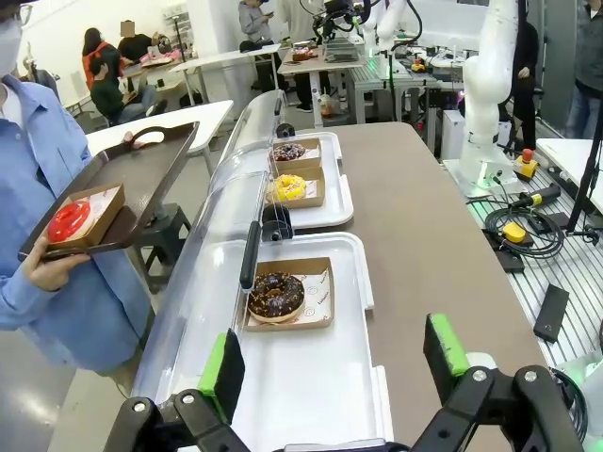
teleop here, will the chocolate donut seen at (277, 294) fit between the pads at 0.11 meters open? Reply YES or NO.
YES
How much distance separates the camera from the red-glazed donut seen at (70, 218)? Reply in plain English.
Somewhere near 0.442 meters.
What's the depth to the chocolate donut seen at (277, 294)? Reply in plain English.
Looks like 0.518 meters.
